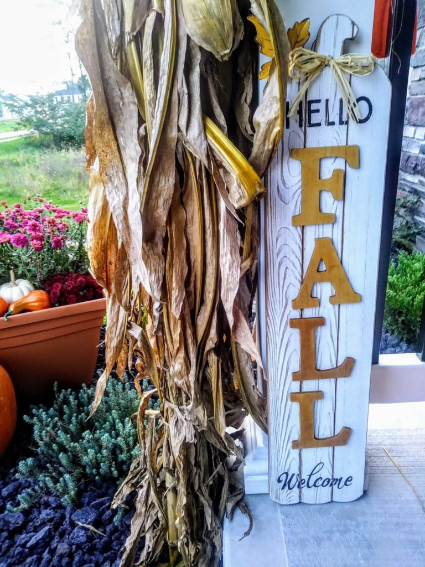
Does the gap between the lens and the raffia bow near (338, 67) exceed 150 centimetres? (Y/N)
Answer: N
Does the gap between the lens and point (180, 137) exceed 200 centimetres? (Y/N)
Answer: N
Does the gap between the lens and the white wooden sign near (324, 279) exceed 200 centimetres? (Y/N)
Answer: N
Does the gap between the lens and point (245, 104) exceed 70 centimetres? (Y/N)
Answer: Y
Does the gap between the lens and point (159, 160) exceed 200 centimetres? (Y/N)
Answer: N
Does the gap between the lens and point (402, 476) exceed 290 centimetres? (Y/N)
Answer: N
